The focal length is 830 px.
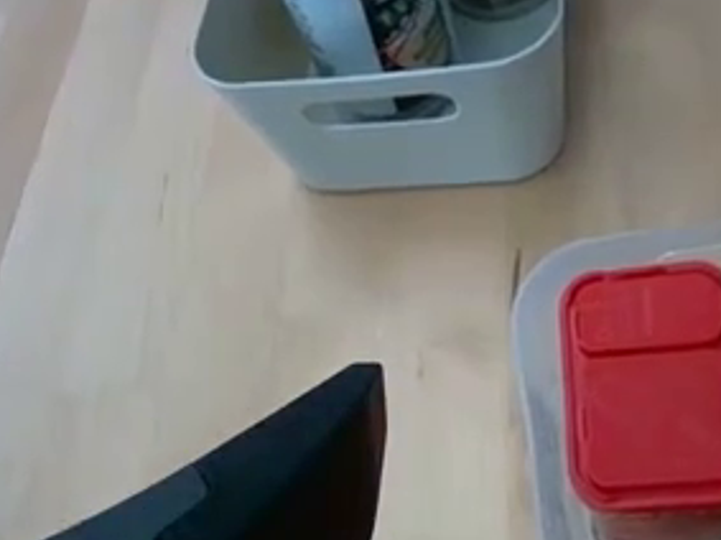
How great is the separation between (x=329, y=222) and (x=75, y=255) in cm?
12.1

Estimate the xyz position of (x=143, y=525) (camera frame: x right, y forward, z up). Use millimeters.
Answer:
(-17, 69, -20)

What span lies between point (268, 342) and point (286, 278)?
29 millimetres

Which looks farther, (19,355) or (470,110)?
(19,355)

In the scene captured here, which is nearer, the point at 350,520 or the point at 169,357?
the point at 350,520

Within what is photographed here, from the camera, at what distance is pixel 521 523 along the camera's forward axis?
282 millimetres

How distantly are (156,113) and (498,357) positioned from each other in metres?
0.222

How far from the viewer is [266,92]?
11.95 inches

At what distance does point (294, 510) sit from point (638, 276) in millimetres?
164

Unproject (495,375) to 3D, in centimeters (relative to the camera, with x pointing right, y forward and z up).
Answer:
(5.2, 31.0, -4.0)

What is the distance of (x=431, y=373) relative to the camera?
12.56 inches

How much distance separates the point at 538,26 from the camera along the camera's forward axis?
1.239 ft

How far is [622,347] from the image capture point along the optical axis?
20.9 centimetres

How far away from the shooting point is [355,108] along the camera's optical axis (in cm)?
31.2

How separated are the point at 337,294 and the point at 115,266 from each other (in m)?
0.108

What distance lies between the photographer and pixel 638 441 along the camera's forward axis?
198 mm

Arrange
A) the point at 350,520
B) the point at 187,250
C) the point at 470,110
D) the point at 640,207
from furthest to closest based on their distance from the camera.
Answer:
the point at 187,250, the point at 640,207, the point at 470,110, the point at 350,520

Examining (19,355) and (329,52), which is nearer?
(329,52)

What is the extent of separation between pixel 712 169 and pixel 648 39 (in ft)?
0.252

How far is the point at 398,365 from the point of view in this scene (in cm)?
32.4

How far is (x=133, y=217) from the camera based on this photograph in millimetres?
401

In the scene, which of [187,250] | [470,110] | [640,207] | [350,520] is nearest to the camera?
[350,520]

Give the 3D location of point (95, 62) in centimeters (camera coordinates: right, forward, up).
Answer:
(-13.7, 46.0, 10.9)
